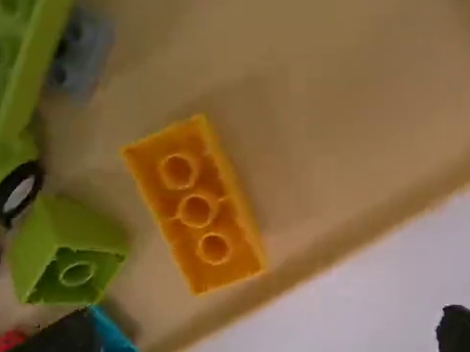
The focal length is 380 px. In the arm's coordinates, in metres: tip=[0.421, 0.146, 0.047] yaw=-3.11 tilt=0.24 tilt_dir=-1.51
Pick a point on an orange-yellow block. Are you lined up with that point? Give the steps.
Orange-yellow block: pixel (182, 169)
Going straight down, the gripper lands at: (270, 237)
Error right in the picture ≈ -0.031 m
Error up in the picture ≈ 0.032 m
Picture right, in the arm's axes = (cos(yaw), sin(yaw)) = (cos(-3.11), sin(-3.11)) = (-1.000, -0.032)
Picture up, in the arm's axes = (-sin(yaw), cos(yaw)) = (0.032, -1.000)
Move = error right × picture right + error up × picture up = -0.031 × (-1.000, -0.032) + 0.032 × (0.032, -1.000) = (0.032, -0.031) m
New position = tip + move = (0.421, 0.146) + (0.032, -0.031) = (0.453, 0.115) m
Length of the move = √(0.032² + (-0.031)²) = 0.045 m
Lined up (within 0.02 m)? 0.045 ≥ 0.02, so no
